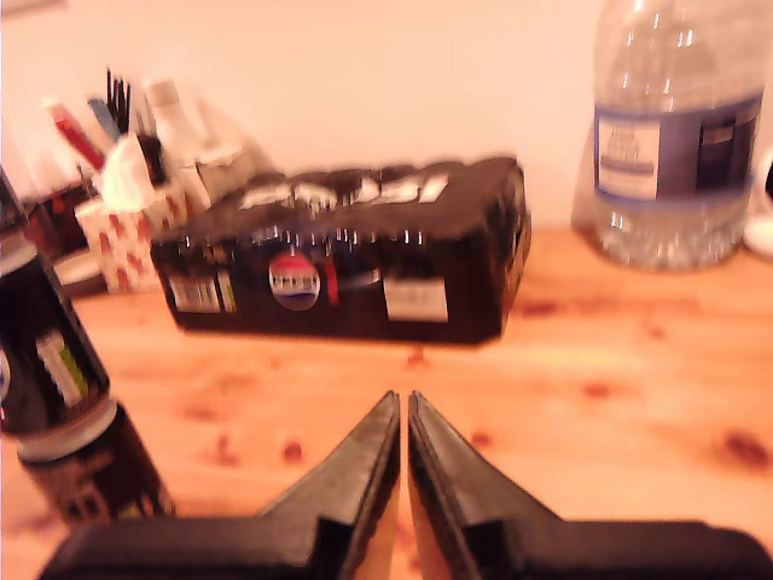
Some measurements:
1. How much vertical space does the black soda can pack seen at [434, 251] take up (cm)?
It stands 12.1 centimeters high.
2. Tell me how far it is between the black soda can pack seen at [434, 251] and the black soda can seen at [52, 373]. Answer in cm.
Roughly 30.1 centimeters in a straight line.
